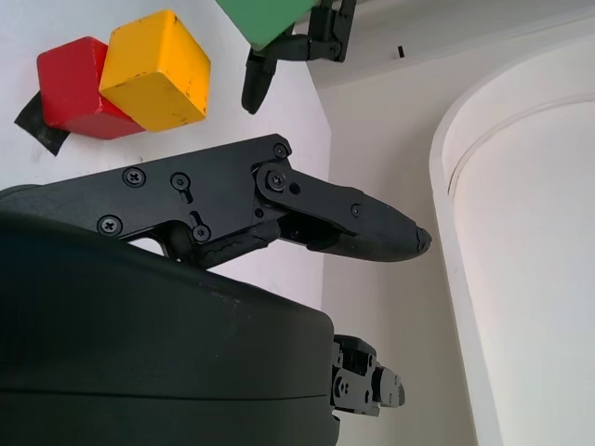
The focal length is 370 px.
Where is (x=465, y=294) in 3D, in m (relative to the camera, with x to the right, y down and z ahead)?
(0.333, 0.146, 0.757)

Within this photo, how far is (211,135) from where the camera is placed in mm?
430

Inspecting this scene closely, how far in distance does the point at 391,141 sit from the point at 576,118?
0.539 m

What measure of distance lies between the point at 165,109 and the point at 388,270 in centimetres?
86.7

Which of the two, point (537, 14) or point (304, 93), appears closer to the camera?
point (304, 93)

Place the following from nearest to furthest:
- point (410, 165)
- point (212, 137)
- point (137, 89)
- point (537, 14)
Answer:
point (137, 89) → point (212, 137) → point (410, 165) → point (537, 14)

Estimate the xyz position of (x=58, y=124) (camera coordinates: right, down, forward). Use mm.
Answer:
(-161, -65, 237)

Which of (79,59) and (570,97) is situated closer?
(79,59)

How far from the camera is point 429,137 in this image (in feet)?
3.971

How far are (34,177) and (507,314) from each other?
3.003 ft

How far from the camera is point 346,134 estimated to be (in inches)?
53.03

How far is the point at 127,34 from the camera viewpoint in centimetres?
22.6

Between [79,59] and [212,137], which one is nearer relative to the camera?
[79,59]

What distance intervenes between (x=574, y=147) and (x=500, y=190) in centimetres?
23.5

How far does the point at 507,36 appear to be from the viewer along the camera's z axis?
1.356 m

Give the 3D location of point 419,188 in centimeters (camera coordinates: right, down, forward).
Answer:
(35.0, -11.0, 111.5)

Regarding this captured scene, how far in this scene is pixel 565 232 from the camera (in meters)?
0.898

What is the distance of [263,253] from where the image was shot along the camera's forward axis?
0.543 meters

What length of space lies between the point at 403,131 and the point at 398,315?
0.649 metres

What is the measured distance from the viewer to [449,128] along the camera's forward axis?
3.313ft

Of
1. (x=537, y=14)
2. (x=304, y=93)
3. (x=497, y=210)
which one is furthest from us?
(x=537, y=14)

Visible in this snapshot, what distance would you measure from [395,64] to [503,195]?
75.8 cm

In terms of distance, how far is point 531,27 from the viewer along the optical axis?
4.383 ft
